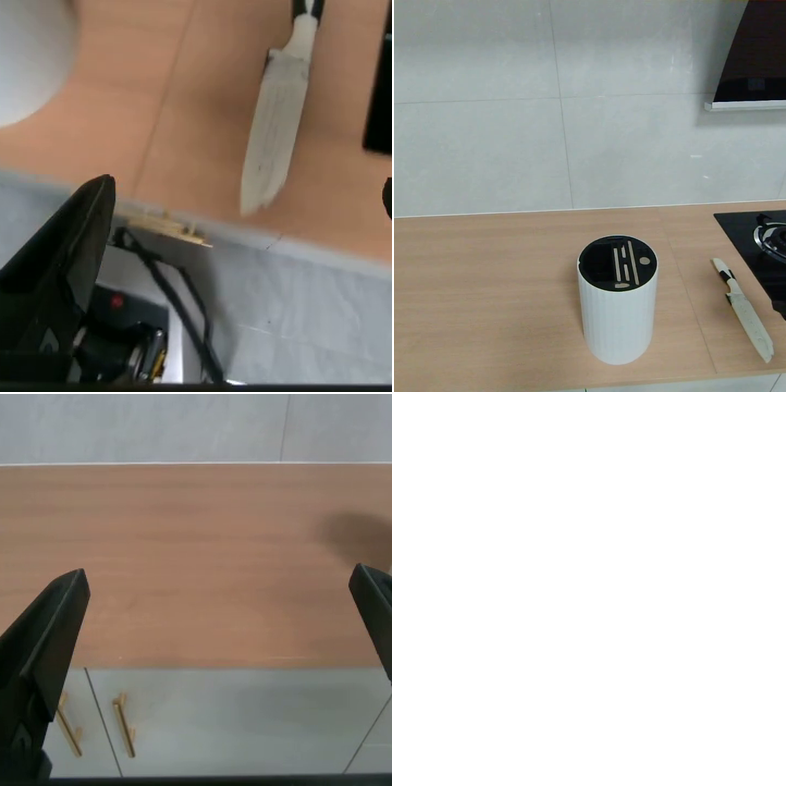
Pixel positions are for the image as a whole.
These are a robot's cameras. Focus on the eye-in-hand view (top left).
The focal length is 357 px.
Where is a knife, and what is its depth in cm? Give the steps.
Location: (275, 112)
Endpoints: (257, 102), (301, 112)
Size in the image = sqrt((301 - 257)^2 + (112 - 102)^2) = 45 px
Real size ≈ 3.8 cm
Distance = focal length * real size / size in the image = 357 * 3.8 / 45 = 30.1 cm
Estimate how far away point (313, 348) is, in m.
0.99
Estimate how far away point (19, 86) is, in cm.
32.7
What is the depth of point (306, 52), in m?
0.32
